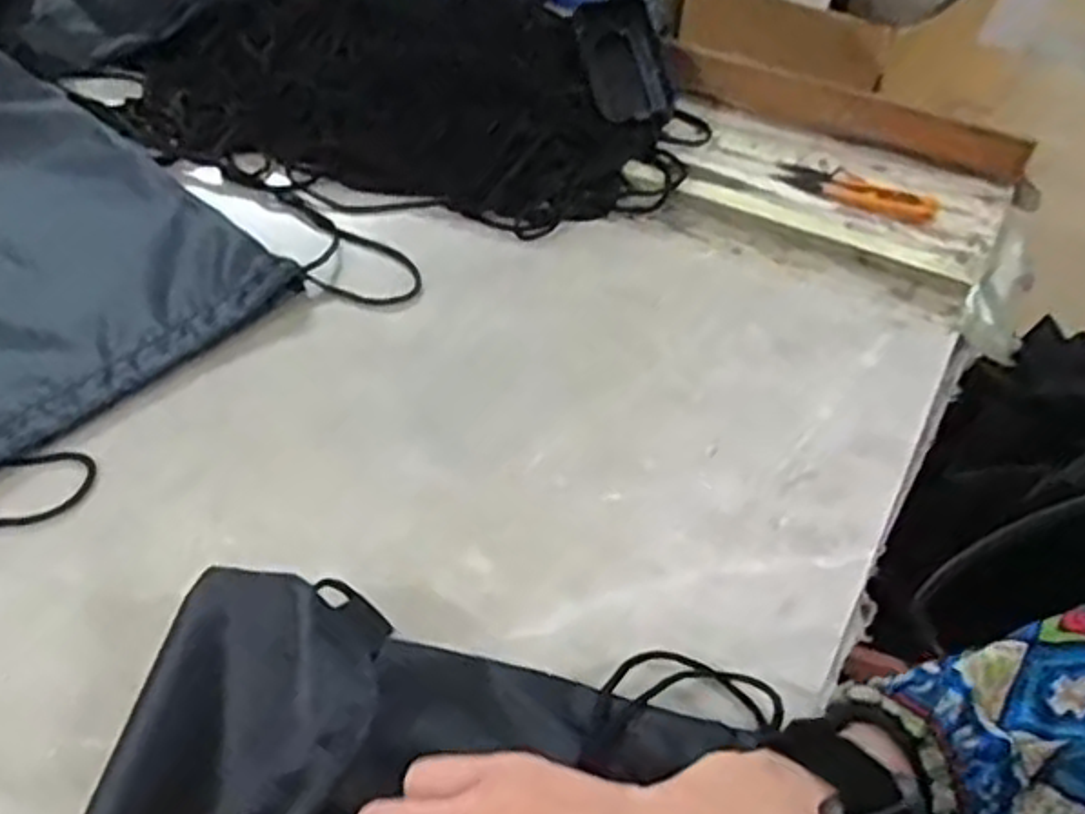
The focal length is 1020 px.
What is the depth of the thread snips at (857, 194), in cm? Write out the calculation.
Opposite edges: (778, 170), (936, 216)
Real size ≈ 10.7 cm
Apparent size = sqrt((936 - 778)^2 + (216 - 170)^2) = 165 px
Distance from the camera = focal length * real size / apparent size = 1020 * 10.7 / 165 = 66.1 cm
